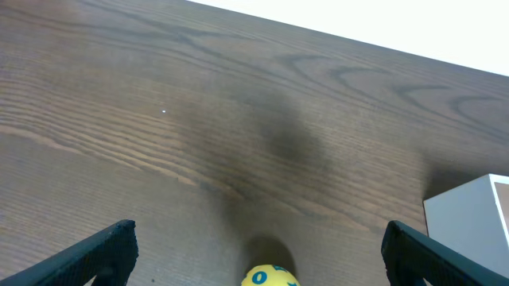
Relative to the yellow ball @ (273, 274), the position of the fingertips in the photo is higher.
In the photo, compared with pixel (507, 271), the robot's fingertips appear higher.
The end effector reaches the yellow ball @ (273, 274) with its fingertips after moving 0.02 meters to the right, 0.15 meters down and 0.09 meters forward.
